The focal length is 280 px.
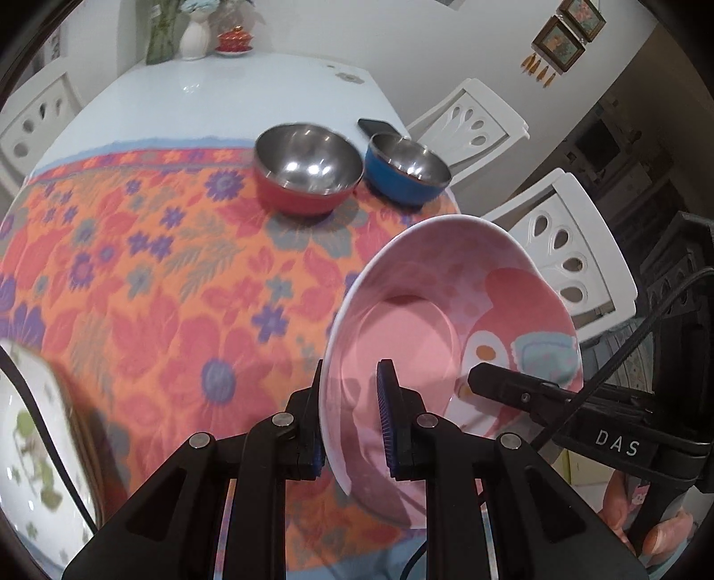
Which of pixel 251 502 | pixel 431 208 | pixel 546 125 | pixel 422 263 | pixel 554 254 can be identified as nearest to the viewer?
pixel 251 502

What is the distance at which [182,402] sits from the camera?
173mm

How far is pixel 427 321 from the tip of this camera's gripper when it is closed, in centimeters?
5.5

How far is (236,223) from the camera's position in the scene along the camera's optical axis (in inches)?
10.23

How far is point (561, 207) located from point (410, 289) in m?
0.56

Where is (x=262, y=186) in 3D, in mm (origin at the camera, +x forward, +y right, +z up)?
(244, -90, 110)

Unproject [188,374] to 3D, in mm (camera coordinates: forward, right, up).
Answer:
(185, -132, -61)

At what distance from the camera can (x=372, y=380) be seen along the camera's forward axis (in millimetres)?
141

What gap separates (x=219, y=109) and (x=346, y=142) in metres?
0.28

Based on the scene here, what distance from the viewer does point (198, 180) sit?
26.6cm

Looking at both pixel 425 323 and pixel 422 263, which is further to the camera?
pixel 425 323

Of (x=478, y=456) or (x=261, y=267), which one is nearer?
(x=478, y=456)

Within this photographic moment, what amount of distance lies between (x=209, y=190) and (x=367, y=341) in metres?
0.26

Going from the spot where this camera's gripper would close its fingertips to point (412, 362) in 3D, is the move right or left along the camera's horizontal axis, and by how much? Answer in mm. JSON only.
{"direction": "right", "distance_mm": 33}

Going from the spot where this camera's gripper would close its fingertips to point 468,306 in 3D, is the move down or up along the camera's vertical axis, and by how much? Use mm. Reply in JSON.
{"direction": "up", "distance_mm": 30}

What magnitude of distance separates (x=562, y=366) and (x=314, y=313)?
0.20 metres

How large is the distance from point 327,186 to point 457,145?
580mm

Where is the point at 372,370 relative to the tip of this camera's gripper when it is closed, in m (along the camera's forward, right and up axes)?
(0.012, 0.010, -0.004)

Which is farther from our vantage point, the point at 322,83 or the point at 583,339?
the point at 322,83

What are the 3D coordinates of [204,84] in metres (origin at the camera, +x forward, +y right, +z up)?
(0.387, -0.320, 0.456)

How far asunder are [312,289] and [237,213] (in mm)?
119

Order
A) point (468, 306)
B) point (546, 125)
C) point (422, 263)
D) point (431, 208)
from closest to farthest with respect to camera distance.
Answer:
point (422, 263) < point (468, 306) < point (431, 208) < point (546, 125)

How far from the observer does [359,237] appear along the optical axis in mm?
306

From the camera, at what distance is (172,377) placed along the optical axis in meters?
0.18

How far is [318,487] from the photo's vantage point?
0.18m

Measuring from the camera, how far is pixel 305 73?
0.53 metres

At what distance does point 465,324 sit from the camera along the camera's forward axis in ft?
0.52
